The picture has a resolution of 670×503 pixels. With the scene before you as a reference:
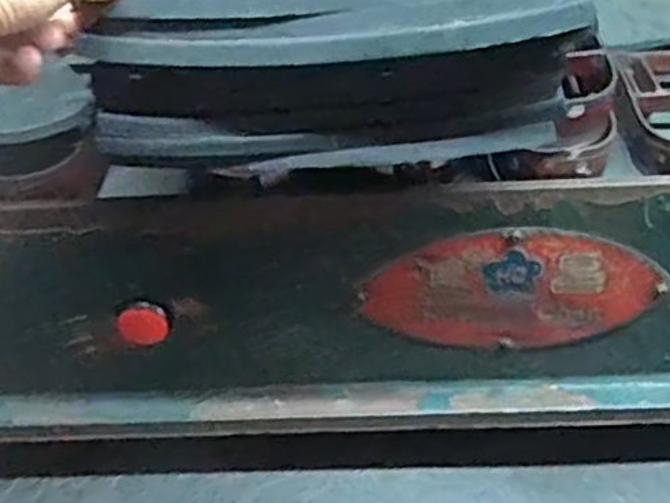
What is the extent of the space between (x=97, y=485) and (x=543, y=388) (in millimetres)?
421

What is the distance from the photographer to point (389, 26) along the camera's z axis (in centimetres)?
41.1

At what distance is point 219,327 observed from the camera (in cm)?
64.7

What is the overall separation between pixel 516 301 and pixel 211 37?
31.9 centimetres

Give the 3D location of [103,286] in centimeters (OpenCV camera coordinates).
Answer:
(-18.2, 2.8, 63.6)

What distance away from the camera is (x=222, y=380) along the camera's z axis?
672mm

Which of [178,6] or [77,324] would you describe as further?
[77,324]

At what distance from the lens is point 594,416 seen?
0.67 meters

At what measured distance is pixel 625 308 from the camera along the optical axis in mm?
614

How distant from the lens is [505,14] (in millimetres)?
403

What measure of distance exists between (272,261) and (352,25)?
24.5cm

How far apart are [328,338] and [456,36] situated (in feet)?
1.01

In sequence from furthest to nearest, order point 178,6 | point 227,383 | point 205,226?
point 227,383 → point 205,226 → point 178,6

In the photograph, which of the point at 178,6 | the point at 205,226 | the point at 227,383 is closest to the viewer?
the point at 178,6

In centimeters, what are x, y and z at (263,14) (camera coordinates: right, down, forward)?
(-3.7, -12.4, 42.1)

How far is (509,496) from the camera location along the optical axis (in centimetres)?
70.3

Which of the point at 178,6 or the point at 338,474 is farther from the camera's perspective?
the point at 338,474

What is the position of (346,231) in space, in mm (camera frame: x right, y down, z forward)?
(9, -15, 593)

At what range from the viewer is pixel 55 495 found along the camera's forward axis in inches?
29.26

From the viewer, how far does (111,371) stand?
675mm

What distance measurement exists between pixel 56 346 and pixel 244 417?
165mm

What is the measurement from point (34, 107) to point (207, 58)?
0.748ft

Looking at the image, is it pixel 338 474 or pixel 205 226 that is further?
pixel 338 474
